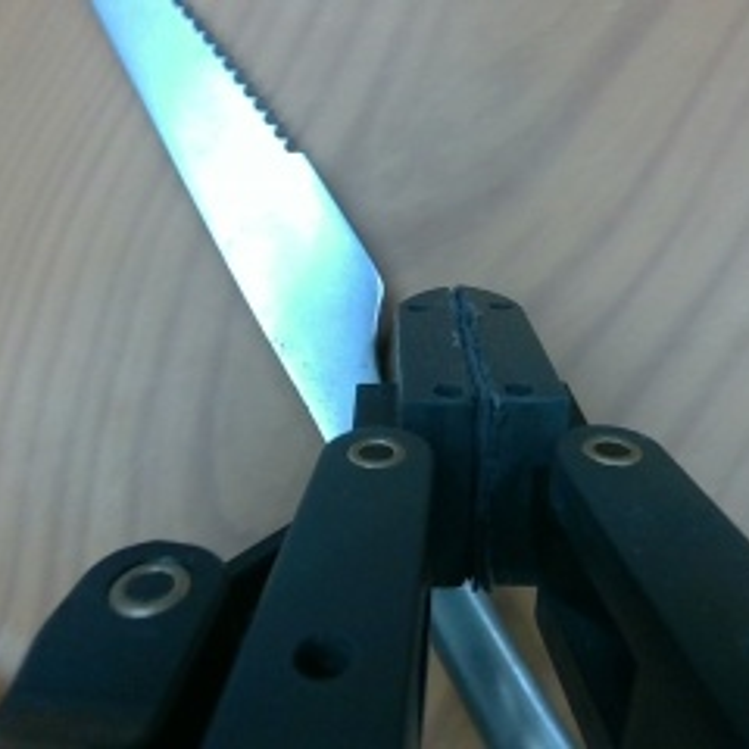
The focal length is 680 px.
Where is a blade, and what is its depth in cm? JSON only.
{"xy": [248, 204], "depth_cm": 11.2}
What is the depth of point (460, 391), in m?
0.079
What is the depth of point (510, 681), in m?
0.092
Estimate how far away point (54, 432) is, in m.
0.117
